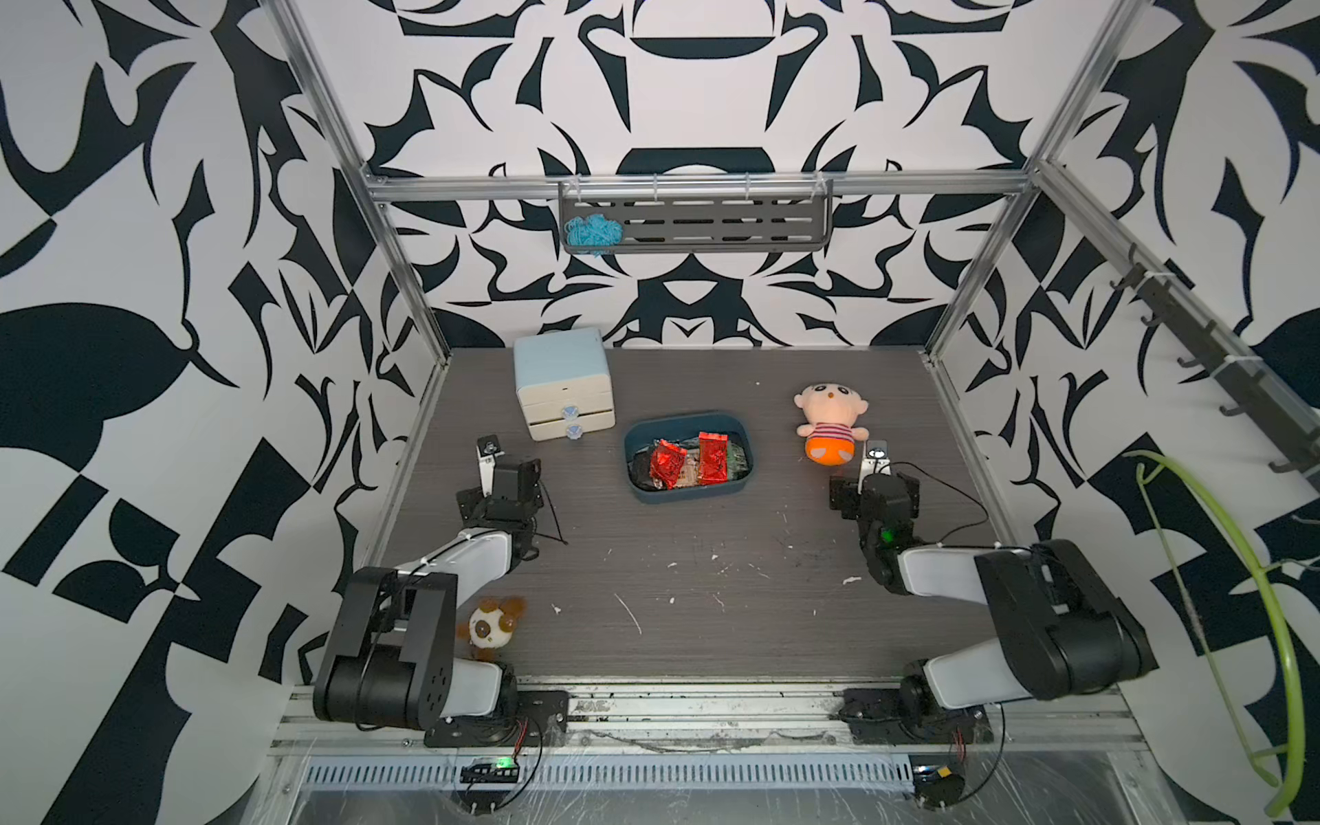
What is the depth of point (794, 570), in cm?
90.0
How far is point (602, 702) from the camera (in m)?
0.77
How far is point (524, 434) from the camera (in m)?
1.04
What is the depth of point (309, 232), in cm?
82.1
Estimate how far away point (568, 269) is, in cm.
109.9
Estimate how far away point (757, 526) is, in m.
0.95
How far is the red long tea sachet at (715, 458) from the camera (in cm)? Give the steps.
Endpoints: (715, 433), (715, 484)
Actual size ≈ 10.1 cm
Size in the image = 484 − 433 = 51 px
Focal length ≈ 520 px
Depth = focal length × actual size / size in the image = 520 × 10.1 / 51 = 103.0 cm
